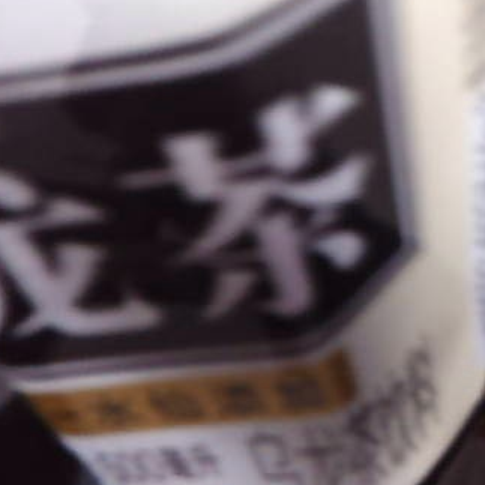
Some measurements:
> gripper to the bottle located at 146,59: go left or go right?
Left.
